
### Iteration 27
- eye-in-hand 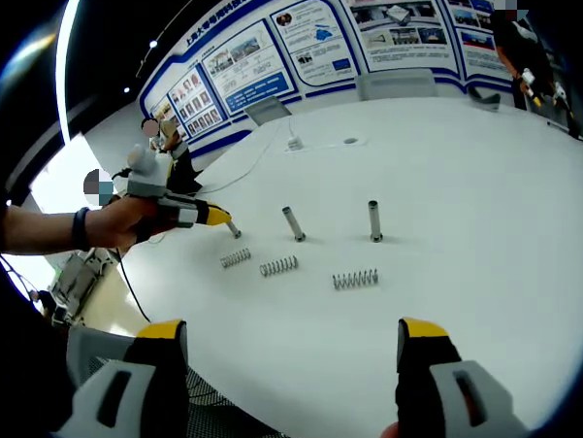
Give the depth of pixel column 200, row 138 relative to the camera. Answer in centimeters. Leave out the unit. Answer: 321.7
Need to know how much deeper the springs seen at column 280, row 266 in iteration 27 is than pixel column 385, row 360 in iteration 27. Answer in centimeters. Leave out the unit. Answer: 13.6

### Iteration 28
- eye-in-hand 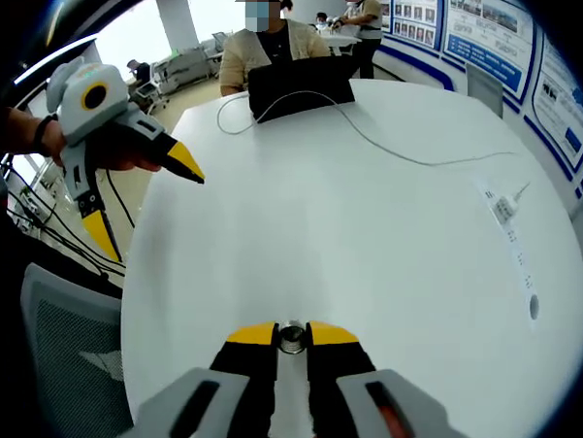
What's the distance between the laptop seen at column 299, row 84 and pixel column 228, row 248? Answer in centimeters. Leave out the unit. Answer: 32.4
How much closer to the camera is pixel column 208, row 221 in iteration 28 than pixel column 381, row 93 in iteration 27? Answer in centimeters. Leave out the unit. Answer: 58.5
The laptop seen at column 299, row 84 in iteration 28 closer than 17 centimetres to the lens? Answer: nope

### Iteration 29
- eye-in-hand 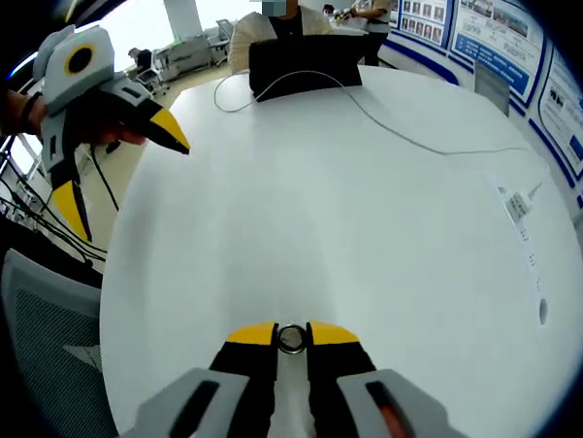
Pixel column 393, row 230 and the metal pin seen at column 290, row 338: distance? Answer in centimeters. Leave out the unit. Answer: 14.0
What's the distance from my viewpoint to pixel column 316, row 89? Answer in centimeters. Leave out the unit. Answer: 34.2
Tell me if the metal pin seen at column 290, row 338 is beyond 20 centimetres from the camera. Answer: nope
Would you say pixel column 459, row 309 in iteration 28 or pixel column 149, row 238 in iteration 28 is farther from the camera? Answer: pixel column 149, row 238 in iteration 28

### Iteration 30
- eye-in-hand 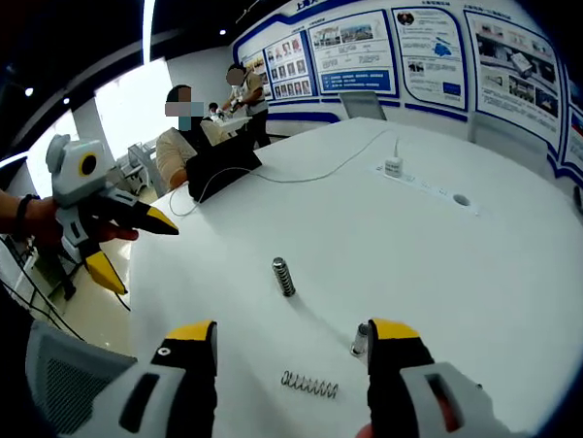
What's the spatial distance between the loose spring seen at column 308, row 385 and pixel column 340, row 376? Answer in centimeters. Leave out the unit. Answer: 3.0
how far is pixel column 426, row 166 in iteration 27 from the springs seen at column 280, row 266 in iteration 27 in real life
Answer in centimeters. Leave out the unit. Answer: 32.6

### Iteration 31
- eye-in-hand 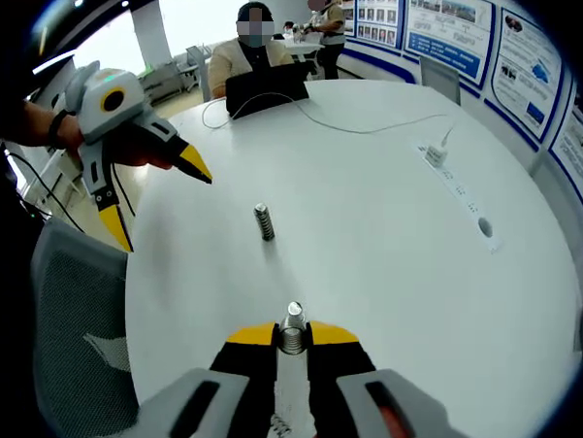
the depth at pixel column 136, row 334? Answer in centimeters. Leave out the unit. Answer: 18.0
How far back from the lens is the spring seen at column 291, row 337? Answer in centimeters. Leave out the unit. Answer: 9.7
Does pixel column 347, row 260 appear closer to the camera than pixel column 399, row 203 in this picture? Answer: yep
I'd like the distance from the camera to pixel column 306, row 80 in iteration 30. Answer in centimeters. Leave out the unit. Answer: 249.6
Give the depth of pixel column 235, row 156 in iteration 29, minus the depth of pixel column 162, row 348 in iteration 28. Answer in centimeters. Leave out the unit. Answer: 8.6
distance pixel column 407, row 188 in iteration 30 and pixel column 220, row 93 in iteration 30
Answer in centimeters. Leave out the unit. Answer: 459.5
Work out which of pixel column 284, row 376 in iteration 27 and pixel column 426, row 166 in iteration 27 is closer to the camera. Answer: pixel column 284, row 376 in iteration 27
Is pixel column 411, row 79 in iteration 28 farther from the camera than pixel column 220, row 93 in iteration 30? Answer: nope
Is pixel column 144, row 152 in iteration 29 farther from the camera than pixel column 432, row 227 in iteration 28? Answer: yep
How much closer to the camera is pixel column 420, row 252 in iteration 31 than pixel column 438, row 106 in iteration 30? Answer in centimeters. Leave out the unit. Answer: 111.7
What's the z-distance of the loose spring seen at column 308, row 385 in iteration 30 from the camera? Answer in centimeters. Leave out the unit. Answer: 14.2
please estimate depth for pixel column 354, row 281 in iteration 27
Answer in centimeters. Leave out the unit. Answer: 21.1
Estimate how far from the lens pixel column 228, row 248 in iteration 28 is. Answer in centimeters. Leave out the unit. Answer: 22.4
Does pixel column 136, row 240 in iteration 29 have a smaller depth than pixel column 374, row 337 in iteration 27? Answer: nope
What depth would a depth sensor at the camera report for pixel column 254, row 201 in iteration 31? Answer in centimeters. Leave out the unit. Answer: 29.5
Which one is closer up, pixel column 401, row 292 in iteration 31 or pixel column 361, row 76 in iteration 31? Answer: pixel column 401, row 292 in iteration 31
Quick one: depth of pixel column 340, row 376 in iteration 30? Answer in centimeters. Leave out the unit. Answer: 14.4
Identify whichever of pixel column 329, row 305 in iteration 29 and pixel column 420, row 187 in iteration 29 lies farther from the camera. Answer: pixel column 420, row 187 in iteration 29
